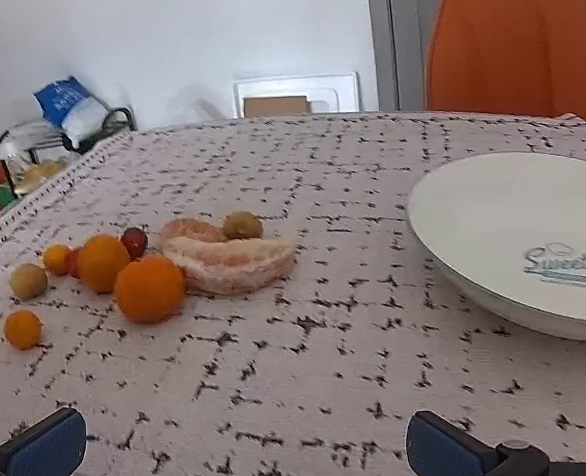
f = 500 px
Tell me: the spot at (291, 6) or the spot at (19, 179), which is nearer the camera?
(a) the spot at (19, 179) (b) the spot at (291, 6)
(b) the spot at (291, 6)
How far does the camera sit from the spot at (29, 26)?
(a) 3.89 m (b) 1.87 m
(b) 1.87 m
Report the depth value at the spot at (238, 461).
(a) 0.39 m (b) 0.28 m (c) 0.14 m (d) 0.20 m
(d) 0.20 m
